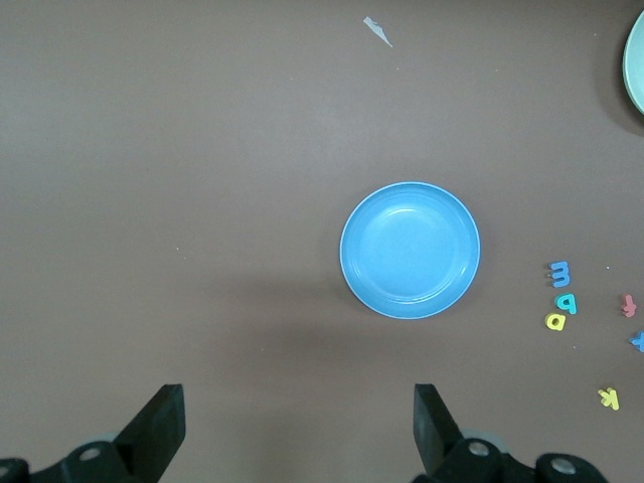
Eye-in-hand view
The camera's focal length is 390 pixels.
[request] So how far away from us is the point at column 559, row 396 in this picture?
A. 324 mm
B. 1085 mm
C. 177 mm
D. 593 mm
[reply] D
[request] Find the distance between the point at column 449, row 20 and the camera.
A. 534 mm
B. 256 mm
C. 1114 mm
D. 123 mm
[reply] A
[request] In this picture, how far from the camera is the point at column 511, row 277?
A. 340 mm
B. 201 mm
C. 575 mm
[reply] C
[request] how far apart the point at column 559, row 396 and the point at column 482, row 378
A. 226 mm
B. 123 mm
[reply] B
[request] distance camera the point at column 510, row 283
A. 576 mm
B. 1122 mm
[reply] A
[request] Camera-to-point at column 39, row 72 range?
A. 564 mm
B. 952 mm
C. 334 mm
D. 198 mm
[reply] A
